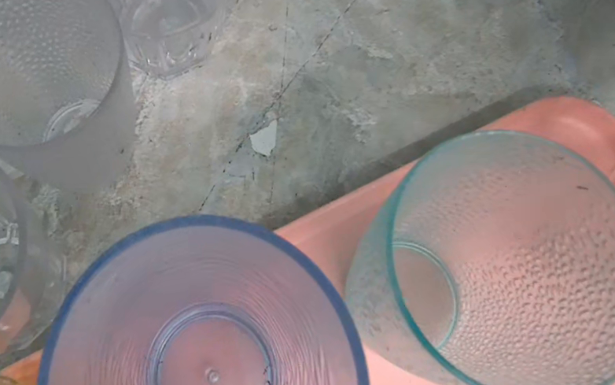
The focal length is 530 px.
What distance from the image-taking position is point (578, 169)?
190mm

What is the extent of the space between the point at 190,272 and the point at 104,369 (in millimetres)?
32

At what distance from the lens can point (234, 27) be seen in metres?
0.318

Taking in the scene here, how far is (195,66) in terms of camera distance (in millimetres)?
309

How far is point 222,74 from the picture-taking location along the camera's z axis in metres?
0.310

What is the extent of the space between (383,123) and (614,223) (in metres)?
0.145

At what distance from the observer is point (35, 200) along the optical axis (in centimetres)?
27.5

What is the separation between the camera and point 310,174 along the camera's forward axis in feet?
0.990

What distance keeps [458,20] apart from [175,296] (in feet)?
0.870

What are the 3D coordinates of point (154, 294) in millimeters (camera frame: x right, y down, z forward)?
(-42, 26, 139)

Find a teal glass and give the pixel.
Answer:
(512, 263)

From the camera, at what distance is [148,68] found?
0.974ft

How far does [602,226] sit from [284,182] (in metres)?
0.153

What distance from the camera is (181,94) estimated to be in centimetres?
30.3

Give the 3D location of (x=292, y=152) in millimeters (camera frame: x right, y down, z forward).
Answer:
(-12, -21, 304)
